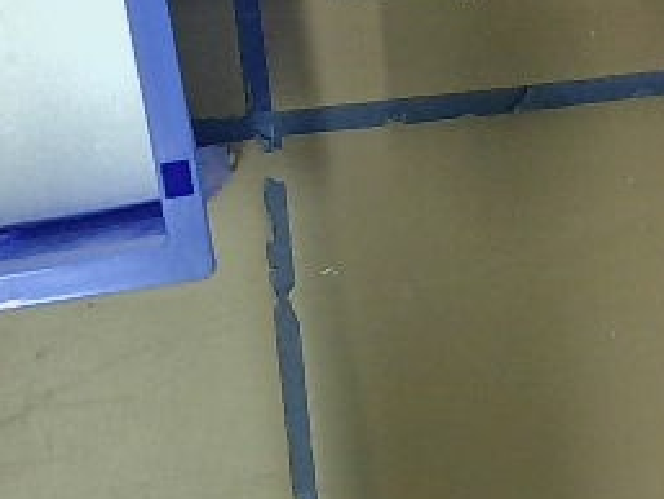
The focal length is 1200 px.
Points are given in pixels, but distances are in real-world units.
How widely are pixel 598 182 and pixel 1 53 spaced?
0.783 feet

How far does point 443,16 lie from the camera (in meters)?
0.479

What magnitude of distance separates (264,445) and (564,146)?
17.4cm

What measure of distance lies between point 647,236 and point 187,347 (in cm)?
19.4

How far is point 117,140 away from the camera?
0.449 metres

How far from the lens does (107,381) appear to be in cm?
49.4

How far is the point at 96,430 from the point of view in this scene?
49.6 cm

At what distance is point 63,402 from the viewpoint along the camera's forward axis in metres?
0.495

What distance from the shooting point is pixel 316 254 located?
0.489 metres

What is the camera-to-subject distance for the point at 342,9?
0.478 metres

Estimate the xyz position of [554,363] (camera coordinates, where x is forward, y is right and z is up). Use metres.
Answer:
(0.494, 0.092, -0.047)

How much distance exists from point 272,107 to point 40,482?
0.184m

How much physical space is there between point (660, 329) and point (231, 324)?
0.581ft

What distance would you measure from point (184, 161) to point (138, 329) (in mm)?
161

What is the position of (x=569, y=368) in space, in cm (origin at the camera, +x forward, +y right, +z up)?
(49.5, 9.9, -4.9)

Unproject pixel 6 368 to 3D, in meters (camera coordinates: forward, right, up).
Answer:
(0.493, -0.134, -0.049)

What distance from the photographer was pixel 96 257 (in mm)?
351

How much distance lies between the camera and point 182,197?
34.7 cm
